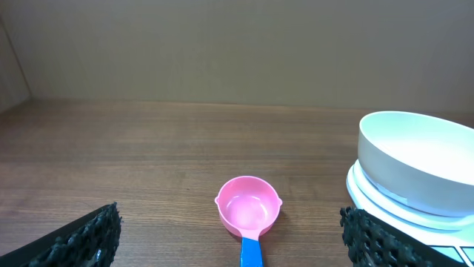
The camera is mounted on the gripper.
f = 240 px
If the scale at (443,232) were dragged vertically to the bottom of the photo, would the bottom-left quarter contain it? no
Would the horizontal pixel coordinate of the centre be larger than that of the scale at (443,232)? no
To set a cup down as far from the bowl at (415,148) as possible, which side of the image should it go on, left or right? left
